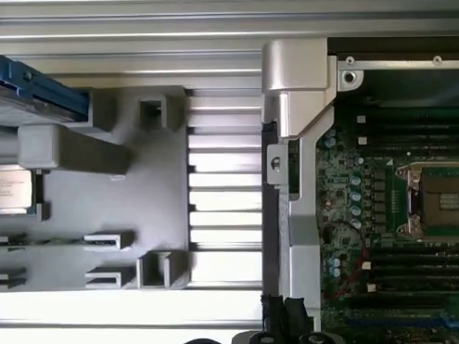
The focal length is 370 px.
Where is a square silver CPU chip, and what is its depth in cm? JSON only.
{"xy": [11, 181], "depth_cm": 35.8}
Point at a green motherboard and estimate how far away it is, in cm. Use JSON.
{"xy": [434, 212], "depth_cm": 35.1}
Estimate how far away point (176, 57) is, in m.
0.383
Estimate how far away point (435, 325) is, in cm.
33.6
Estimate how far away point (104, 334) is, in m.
0.371
